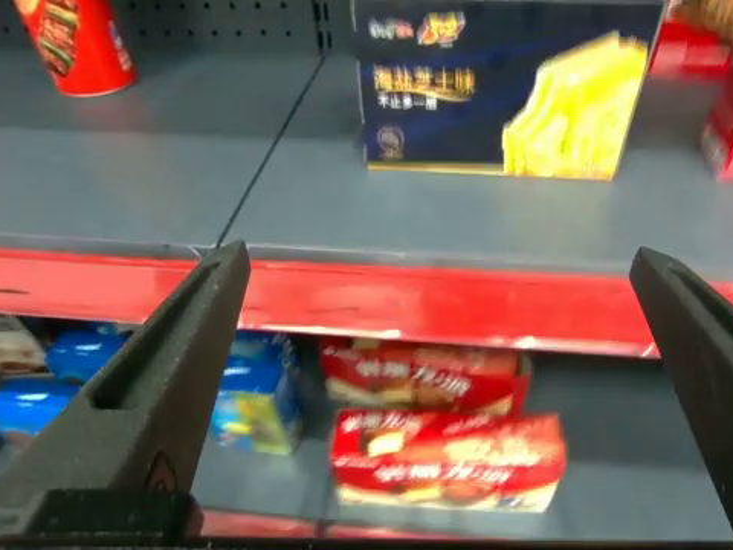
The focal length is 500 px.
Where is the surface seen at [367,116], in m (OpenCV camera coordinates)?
(0.001, -0.096, 0.303)

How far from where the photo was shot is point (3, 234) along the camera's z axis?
307 millimetres

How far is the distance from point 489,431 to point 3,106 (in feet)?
1.698

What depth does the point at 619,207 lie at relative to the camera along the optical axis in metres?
0.276

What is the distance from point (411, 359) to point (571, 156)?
1.015ft

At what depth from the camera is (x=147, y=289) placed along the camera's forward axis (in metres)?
0.294

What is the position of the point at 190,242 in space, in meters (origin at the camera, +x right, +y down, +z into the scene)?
(-0.098, -0.019, 0.290)

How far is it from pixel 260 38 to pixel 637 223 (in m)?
0.387

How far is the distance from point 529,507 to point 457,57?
457 millimetres

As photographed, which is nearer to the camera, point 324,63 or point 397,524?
point 324,63

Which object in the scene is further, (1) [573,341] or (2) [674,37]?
(2) [674,37]

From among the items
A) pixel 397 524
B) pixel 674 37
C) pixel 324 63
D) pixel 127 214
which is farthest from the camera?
pixel 397 524

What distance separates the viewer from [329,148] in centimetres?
35.0

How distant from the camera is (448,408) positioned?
1.852 feet

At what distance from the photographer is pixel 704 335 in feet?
0.287

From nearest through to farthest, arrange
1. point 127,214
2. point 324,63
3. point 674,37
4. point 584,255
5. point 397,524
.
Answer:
point 584,255, point 127,214, point 674,37, point 324,63, point 397,524

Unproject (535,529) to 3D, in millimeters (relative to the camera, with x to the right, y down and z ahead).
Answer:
(180, 271, 516)

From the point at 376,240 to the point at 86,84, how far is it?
0.321 meters

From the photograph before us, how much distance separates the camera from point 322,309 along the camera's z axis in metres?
0.279

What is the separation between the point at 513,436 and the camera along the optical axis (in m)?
0.483

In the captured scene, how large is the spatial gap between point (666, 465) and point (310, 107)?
21.04 inches

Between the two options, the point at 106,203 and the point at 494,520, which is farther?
the point at 494,520

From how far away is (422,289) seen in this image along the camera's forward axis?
261 mm
